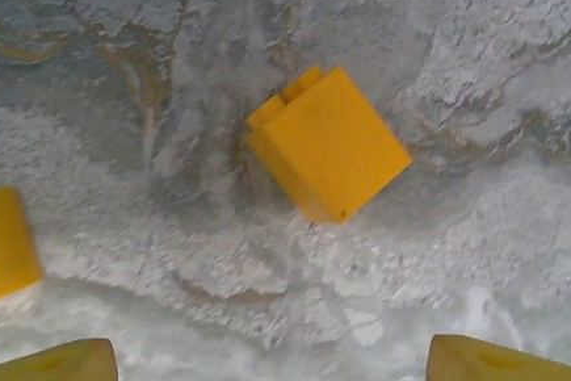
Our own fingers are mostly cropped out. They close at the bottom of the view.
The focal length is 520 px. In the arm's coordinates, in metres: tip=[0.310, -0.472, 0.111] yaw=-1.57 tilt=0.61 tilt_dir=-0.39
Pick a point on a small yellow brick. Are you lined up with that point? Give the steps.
Small yellow brick: pixel (328, 145)
Spot straight below the gripper: (206, 302)
Offset right in the image ≈ 0.032 m
Offset up in the image ≈ 0.050 m
Image right, in the arm's axes = (cos(yaw), sin(yaw)) = (cos(-1.57), sin(-1.57)) = (0.001, -1.000)
Image up, in the arm's axes = (-sin(yaw), cos(yaw)) = (1.000, 0.001)
Move = offset right * image right + offset up * image up = 0.032 * (0.001, -1.000) + 0.050 * (1.000, 0.001) = (0.050, -0.032) m
Goal = tip + move = (0.310, -0.472) + (0.050, -0.032) = (0.360, -0.504) m
Distance to move = sqrt(0.050^2 + (-0.032)^2) = 0.059 m
Lined up (within 0.02 m)? 0.059 >= 0.02, so no
